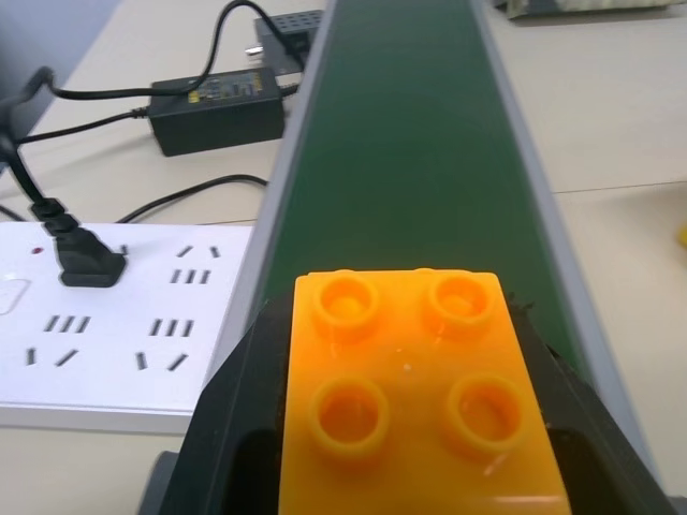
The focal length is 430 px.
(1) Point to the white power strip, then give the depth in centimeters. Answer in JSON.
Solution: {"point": [96, 322], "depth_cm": 18.5}
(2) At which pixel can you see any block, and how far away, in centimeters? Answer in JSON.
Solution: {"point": [414, 402], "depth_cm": 6.1}
